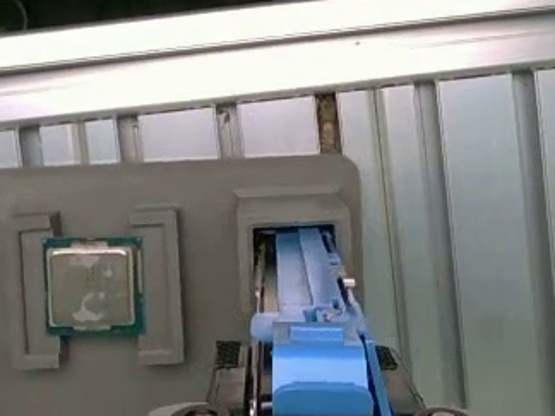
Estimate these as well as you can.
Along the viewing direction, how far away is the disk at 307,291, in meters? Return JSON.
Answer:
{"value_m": 0.171}
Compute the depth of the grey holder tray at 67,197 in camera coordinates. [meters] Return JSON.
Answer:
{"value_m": 0.262}
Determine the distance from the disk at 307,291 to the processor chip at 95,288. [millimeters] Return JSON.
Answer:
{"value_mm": 112}
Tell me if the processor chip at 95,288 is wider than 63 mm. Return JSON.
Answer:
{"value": false}
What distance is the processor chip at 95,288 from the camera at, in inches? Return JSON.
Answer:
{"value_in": 9.9}
